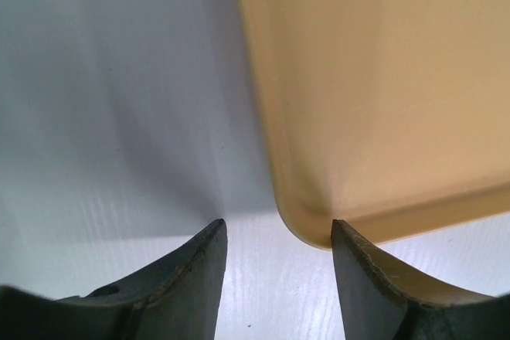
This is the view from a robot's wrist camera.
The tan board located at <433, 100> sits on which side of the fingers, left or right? right
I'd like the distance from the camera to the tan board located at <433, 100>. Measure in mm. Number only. 140
